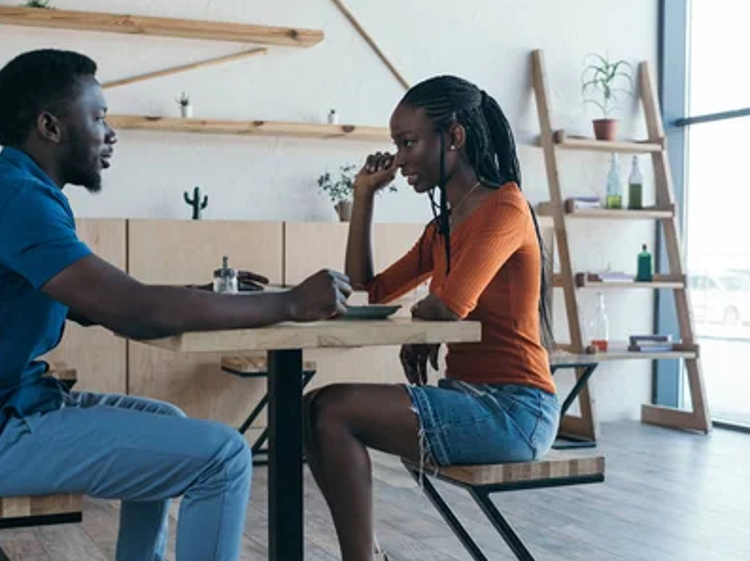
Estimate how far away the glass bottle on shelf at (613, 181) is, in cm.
582.8
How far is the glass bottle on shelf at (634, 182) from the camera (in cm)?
584.2
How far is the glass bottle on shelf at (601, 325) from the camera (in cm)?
591.8
